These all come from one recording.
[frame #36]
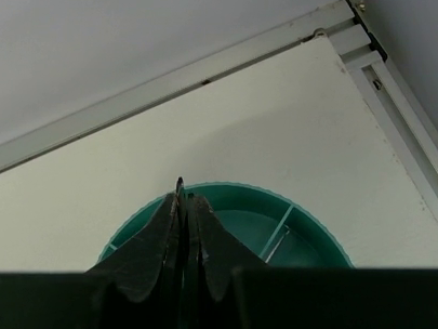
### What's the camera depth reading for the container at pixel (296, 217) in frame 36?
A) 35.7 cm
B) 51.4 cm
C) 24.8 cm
C)

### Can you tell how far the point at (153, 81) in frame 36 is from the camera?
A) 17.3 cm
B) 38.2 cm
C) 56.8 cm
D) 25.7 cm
B)

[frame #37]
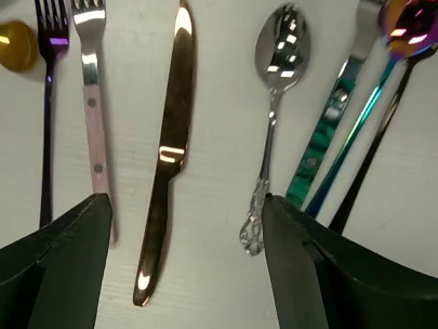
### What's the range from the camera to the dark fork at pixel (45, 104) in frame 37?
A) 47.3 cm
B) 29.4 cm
B)

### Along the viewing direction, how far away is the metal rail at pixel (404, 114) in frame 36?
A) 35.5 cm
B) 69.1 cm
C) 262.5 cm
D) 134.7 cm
A)

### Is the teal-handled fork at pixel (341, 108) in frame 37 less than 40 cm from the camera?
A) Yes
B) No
A)

